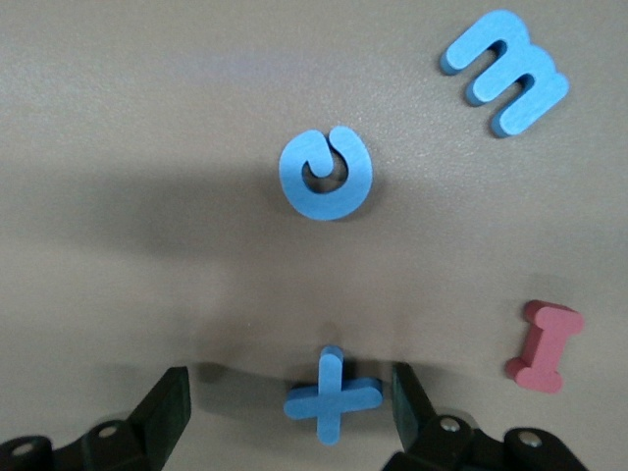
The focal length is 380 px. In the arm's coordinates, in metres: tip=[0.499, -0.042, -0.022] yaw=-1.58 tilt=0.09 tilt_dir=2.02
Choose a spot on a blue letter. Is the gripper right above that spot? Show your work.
Blue letter: pixel (522, 61)
Where the gripper would land: (291, 375)
Gap right in the picture ≈ 0.079 m
Gap up in the picture ≈ 0.120 m
Picture right, in the arm's axes = (cos(yaw), sin(yaw)) = (cos(-1.58), sin(-1.58)) = (-0.009, -1.000)
Picture up, in the arm's axes = (-sin(yaw), cos(yaw)) = (1.000, -0.009)
Move = gap right × picture right + gap up × picture up = 0.079 × (-0.009, -1.000) + 0.120 × (1.000, -0.009) = (0.119, -0.080) m
New position = tip + move = (0.499, -0.042) + (0.119, -0.080) = (0.618, -0.122) m
Length of the move = √(0.119² + (-0.080)²) = 0.143 m
Lined up (within 0.02 m)? 0.143 ≥ 0.02, so no
